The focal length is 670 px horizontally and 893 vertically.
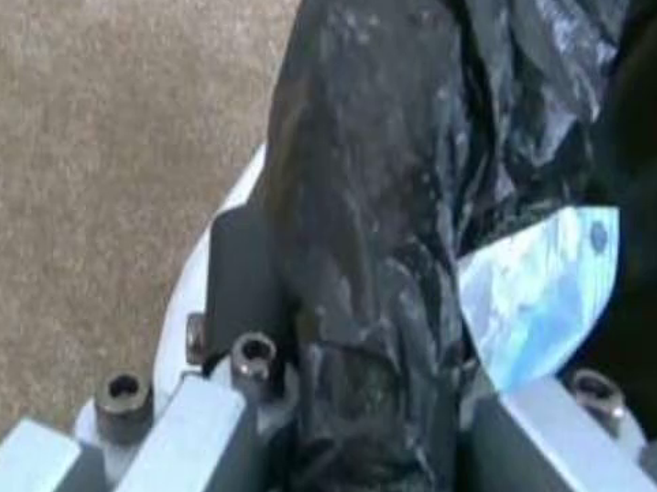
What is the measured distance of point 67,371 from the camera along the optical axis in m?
0.365

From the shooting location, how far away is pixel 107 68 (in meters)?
0.408

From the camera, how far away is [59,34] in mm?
396

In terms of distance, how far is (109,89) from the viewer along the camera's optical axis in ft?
1.333

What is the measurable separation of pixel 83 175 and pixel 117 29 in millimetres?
80

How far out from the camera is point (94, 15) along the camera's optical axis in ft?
1.344

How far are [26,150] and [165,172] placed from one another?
8.5 centimetres

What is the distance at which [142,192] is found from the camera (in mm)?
405

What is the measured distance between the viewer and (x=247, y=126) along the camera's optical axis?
448mm

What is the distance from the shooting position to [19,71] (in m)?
0.381

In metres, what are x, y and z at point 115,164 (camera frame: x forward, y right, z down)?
(0.399, -0.133, -0.038)

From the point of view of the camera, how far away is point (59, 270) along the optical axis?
37.2cm

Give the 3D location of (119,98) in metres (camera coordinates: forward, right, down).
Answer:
(0.408, -0.133, -0.070)

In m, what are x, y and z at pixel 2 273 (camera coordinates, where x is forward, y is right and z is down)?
(0.357, -0.184, 0.012)
